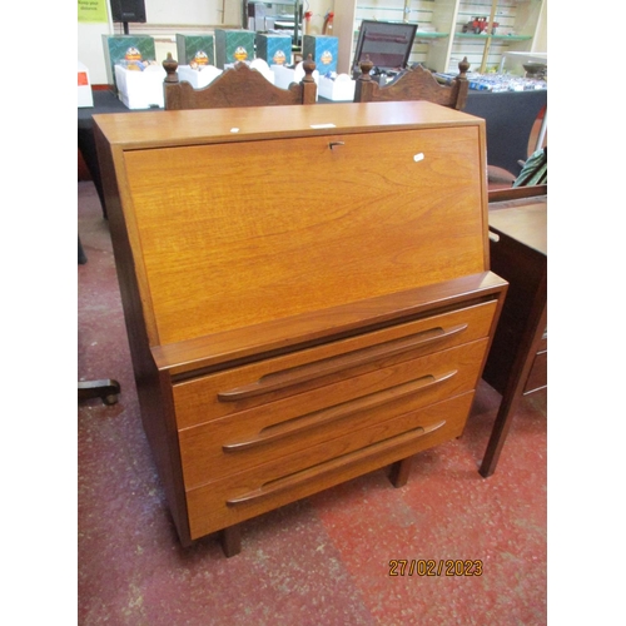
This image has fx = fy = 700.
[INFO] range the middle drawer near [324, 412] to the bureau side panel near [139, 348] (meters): 0.46
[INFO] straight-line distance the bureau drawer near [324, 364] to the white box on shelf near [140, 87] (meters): 1.87
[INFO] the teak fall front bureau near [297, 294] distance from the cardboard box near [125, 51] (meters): 2.02
